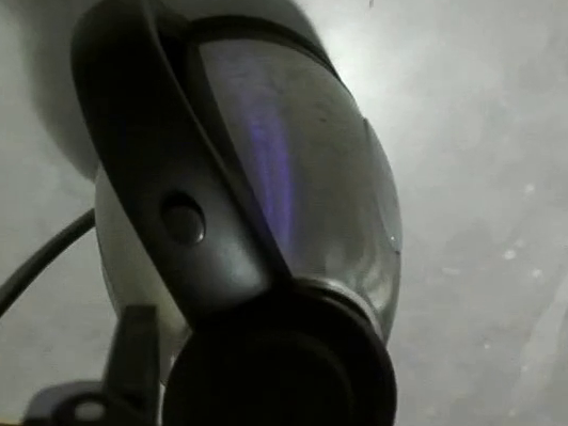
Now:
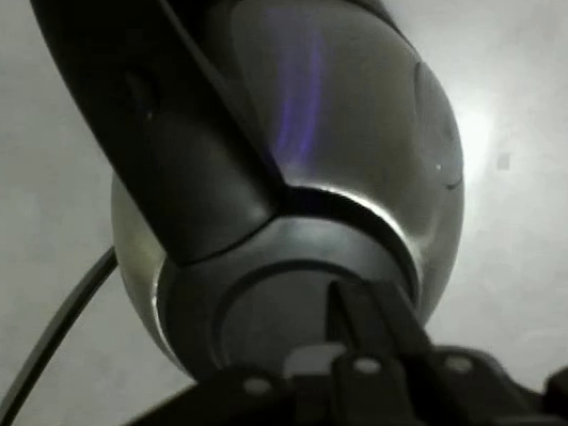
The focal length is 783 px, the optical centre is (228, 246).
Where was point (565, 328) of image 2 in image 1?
[430, 309]
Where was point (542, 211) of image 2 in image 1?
[424, 219]
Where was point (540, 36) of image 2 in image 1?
[439, 81]
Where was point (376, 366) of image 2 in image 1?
on the gripper
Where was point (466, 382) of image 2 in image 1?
on the gripper
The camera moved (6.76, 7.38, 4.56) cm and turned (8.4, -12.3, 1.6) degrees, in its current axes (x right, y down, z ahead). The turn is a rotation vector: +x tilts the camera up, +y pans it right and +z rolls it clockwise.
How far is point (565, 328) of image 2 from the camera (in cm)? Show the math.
In image 1: (430, 309)
Lens distortion: small
With the camera's turn undone = (430, 309) rotated by (-8.4, 12.3, -1.6) degrees = (634, 429)
Shift in y = 429 - 328 = 101 px
Pixels from centre = 429 - 246 = 183 px
Depth = (focal length · move down - pixels from centre · move ahead) / shift = (783 · 7.38 - 183 · 4.56) / 101 = (5778.54 - 834.48) / 101 = 4944.06 / 101 = 49.0 cm
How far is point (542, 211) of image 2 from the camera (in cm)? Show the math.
In image 1: (424, 219)
Lens distortion: small
With the camera's turn undone = (424, 219) rotated by (-8.4, 12.3, -1.6) degrees = (619, 329)
Shift in y = 329 - 211 = 118 px
Pixels from centre = 329 - 246 = 83 px
Depth = (focal length · move down - pixels from centre · move ahead) / shift = (783 · 7.38 - 83 · 4.56) / 118 = (5778.54 - 378.48) / 118 = 5400.06 / 118 = 45.8 cm
